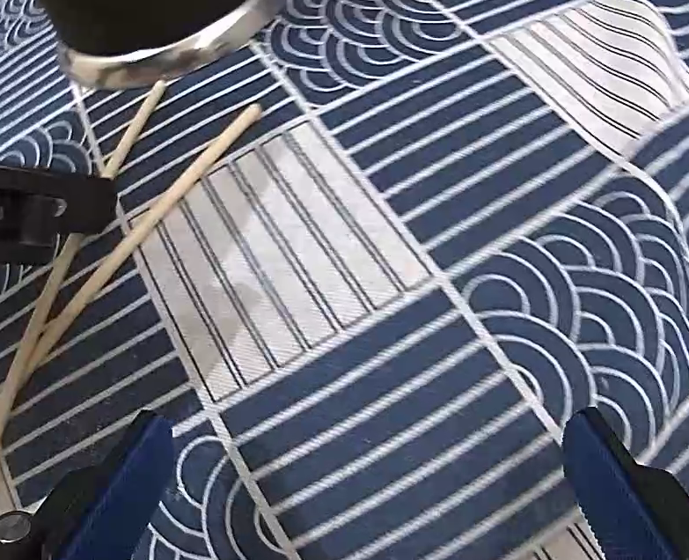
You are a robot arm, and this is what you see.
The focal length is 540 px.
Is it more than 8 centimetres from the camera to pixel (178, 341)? Yep.
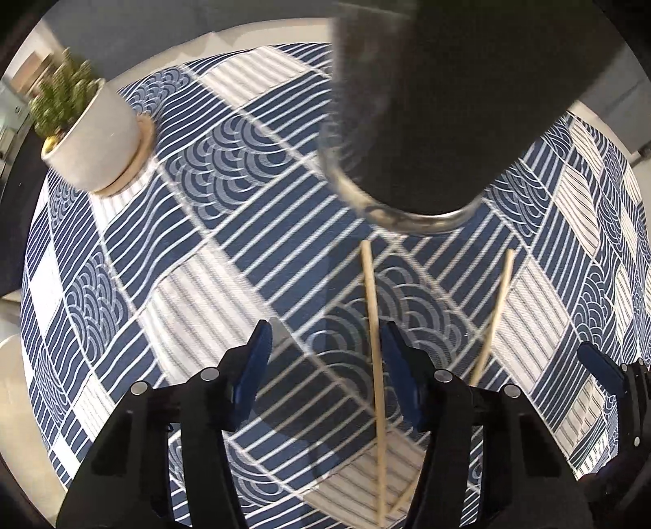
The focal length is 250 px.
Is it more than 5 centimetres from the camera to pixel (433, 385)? Yep.
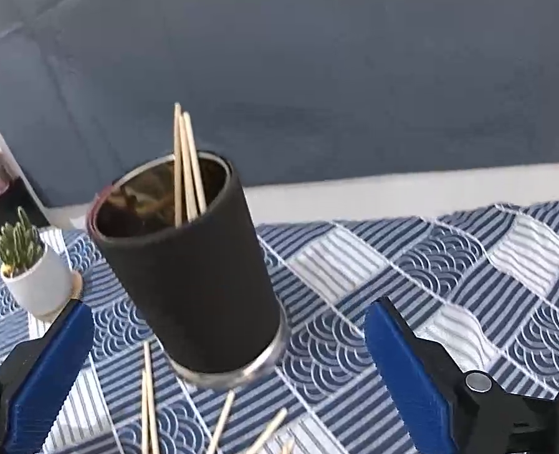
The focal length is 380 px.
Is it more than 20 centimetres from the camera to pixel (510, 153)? Yep.
